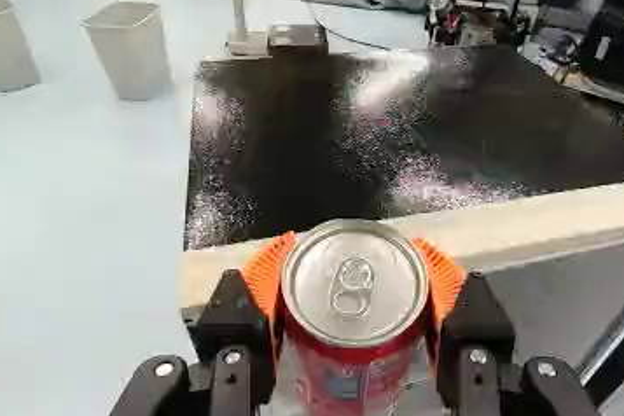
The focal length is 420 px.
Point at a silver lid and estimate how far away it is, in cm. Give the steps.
Position in the image: (355, 277)
Edge pixels: (282, 284), (427, 284)
Size in the image = 427 − 282 = 145 px
Actual size ≈ 5.6 cm
Depth = focal length × actual size / size in the image = 420 × 5.6 / 145 = 16.2 cm
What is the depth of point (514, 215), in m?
0.354
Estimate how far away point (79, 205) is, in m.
1.474
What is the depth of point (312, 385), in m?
0.171
